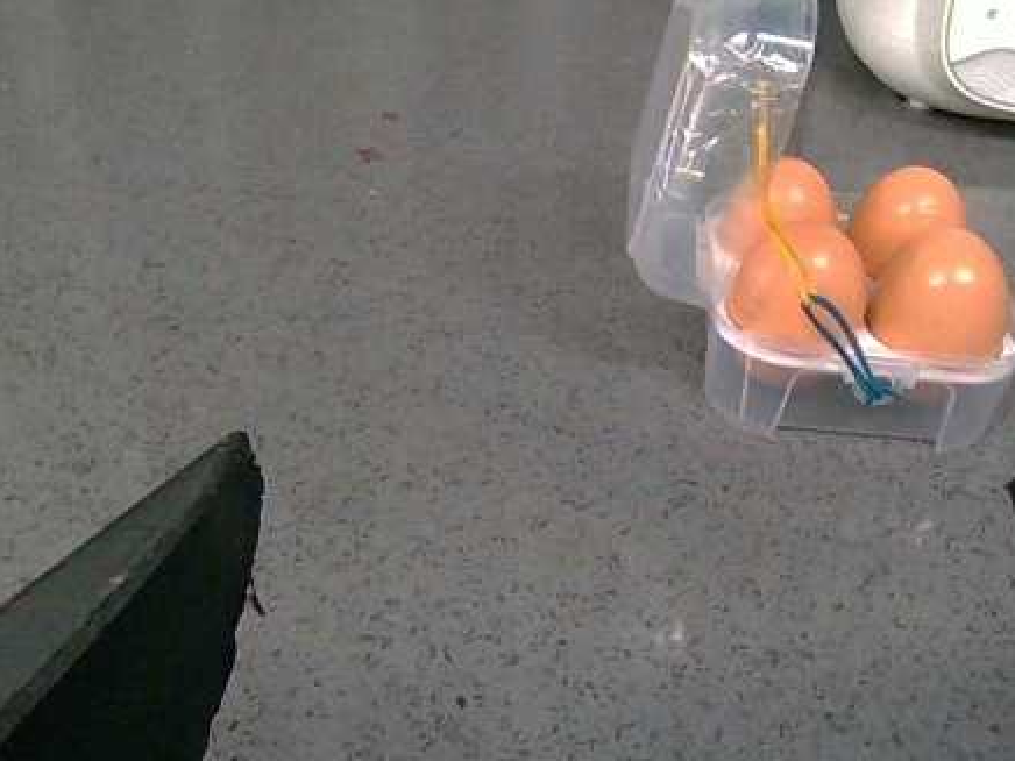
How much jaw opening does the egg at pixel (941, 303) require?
4 cm.
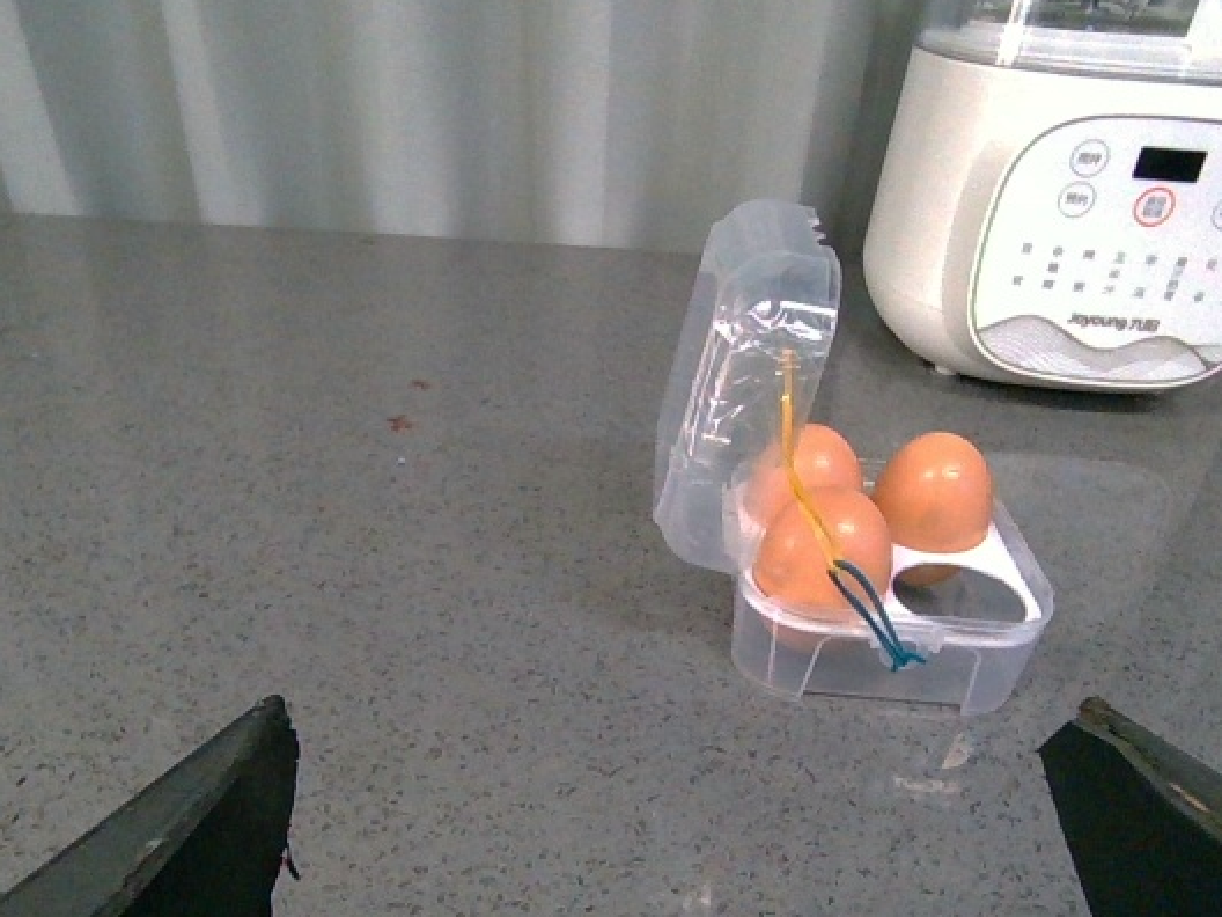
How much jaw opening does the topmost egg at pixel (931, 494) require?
4 cm.
